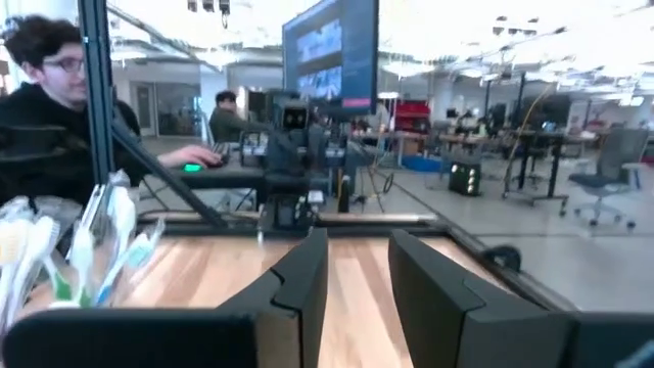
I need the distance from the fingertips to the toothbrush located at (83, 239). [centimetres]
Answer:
25 centimetres
